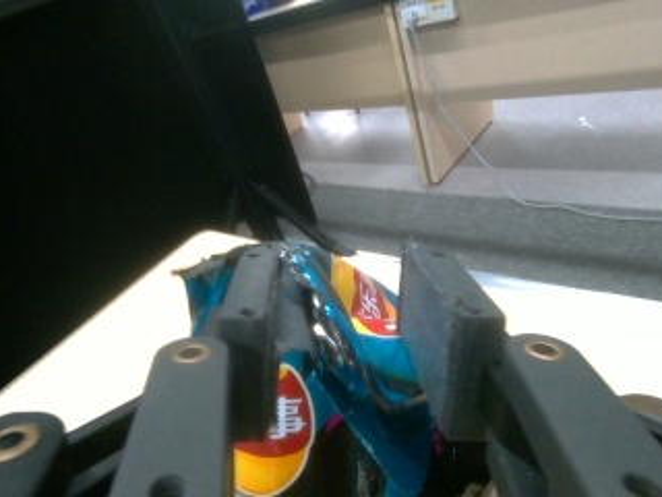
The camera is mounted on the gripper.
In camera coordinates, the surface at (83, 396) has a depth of 43cm.
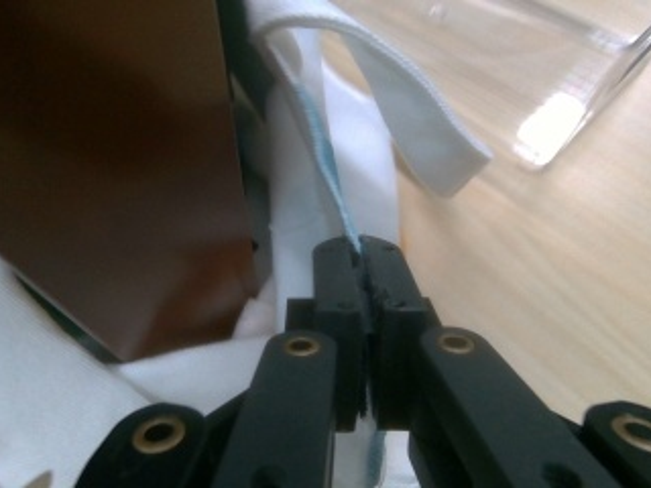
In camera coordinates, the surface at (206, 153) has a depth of 11cm.
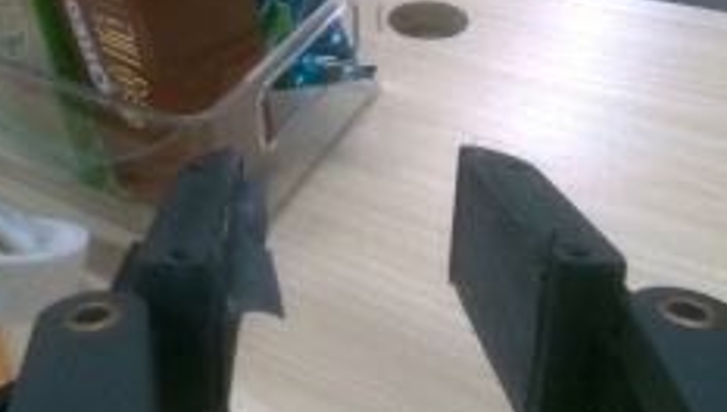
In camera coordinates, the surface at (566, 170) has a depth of 32cm.
